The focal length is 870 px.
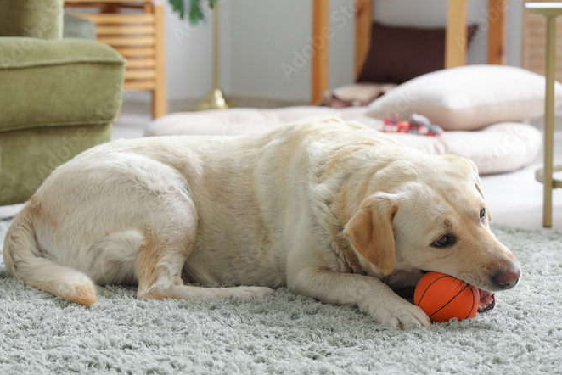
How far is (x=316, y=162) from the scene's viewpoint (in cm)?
185

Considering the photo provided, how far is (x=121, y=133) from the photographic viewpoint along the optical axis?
480cm

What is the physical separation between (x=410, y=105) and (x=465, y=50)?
3.36 feet

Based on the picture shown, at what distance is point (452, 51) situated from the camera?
4524mm

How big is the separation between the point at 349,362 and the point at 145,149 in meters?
0.79

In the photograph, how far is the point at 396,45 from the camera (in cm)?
509

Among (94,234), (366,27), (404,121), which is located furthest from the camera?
(366,27)

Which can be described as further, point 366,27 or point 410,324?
point 366,27

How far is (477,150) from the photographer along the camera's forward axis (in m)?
3.42

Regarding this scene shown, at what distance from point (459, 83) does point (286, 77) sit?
2.28m

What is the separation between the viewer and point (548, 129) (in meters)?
2.59

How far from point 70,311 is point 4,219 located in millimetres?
1101

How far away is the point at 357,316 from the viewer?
5.66 ft

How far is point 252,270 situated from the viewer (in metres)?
1.95

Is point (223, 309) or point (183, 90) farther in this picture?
point (183, 90)

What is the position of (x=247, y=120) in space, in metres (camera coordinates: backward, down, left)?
(-3.78, -0.29, 0.15)

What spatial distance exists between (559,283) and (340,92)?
9.80ft

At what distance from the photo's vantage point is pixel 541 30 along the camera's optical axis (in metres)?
4.75

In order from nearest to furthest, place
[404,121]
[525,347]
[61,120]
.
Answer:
[525,347] → [61,120] → [404,121]

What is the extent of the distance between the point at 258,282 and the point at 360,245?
0.40m

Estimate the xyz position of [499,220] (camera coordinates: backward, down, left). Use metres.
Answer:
(-2.75, 0.10, -0.69)

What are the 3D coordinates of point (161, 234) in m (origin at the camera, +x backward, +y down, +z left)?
(-1.87, 0.10, 0.26)
